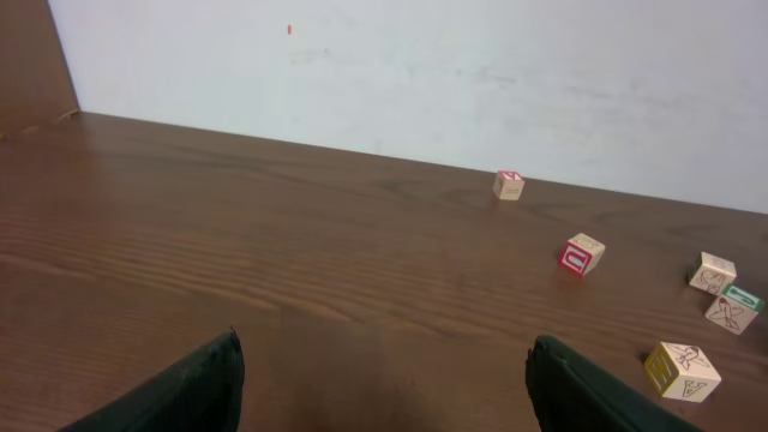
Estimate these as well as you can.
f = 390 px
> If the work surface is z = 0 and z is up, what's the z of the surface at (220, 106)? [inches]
1.7 inches.
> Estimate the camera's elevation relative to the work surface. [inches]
9.7 inches.
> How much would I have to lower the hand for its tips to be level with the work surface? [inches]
6.6 inches.
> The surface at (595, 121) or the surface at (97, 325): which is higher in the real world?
The surface at (595, 121).
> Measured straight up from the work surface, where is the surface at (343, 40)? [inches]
6.4 inches.
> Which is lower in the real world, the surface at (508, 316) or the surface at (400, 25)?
The surface at (508, 316).
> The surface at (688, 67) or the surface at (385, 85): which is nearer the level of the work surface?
The surface at (385, 85).
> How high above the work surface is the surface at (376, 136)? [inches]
1.2 inches.
